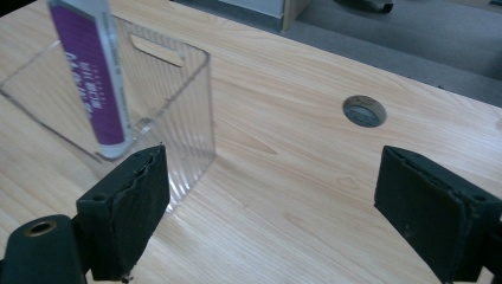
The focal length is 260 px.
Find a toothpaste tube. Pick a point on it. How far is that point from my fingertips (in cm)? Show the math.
Where the fingertips would meet: pixel (270, 156), depth ≈ 11.2 cm
Toothpaste tube: pixel (82, 19), depth ≈ 16.8 cm
Ahead = object depth - fingertip depth = 16.8 - 11.2 = 5.6 cm
Right of the fingertips ≈ -12.0 cm
Down from the fingertips ≈ -8.7 cm
Straight-line distance = √(ahead² + right² + down²) = √(5.6² + (-12.0)² + (-8.7)²) = 15.8 cm
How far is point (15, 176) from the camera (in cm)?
24.2
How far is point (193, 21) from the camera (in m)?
0.402
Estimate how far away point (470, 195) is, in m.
0.061
